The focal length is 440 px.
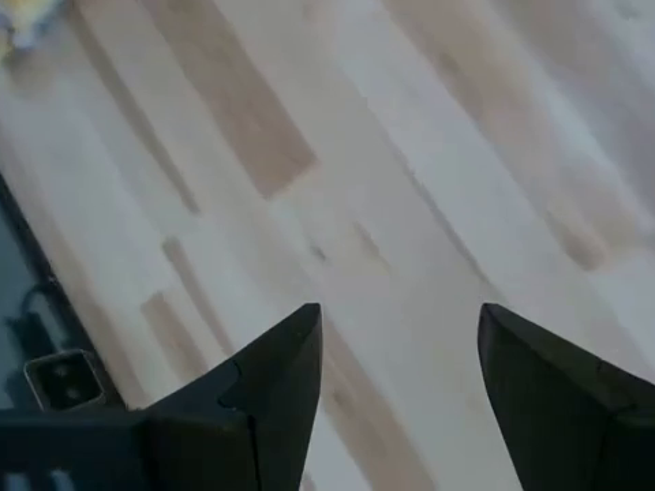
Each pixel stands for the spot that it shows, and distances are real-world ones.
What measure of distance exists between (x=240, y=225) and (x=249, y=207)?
0.044 feet

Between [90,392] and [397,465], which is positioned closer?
[397,465]

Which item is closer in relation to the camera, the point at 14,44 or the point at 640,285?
the point at 640,285

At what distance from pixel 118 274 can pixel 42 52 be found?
19.0cm

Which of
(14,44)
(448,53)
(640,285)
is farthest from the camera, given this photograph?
(14,44)

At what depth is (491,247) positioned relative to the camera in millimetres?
243

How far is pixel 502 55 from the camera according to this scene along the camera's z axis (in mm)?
239

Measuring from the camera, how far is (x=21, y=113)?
37.4 centimetres

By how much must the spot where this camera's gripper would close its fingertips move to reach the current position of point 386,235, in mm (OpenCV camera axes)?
(17, -25, 157)

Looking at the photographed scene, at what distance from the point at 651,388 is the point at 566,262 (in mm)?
187

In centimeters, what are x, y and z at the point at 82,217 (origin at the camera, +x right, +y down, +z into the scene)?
(-18.7, -2.2, 35.2)

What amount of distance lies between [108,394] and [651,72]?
401 millimetres

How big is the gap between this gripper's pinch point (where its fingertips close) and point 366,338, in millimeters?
167

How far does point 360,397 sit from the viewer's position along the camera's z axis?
0.27 meters

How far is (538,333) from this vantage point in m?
0.08

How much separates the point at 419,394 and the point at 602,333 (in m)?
0.11

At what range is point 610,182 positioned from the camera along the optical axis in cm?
22.0

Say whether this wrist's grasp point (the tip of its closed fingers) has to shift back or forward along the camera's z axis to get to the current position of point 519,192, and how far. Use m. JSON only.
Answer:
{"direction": "forward", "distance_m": 0.129}

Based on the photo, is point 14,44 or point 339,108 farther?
point 14,44

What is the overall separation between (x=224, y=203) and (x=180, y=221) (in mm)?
38

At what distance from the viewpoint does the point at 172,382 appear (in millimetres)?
325

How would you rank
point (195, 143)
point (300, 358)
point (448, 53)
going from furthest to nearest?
point (195, 143)
point (448, 53)
point (300, 358)

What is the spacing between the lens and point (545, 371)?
0.07 meters

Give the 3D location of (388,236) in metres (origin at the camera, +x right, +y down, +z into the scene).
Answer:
(0.037, -0.005, 0.265)

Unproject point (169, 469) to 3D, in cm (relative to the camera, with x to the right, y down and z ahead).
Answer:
(-1.4, 2.0, 4.0)

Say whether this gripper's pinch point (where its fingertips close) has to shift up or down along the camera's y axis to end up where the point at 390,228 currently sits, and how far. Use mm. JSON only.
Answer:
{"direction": "up", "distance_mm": 29}

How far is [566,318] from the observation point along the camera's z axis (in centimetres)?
22.8
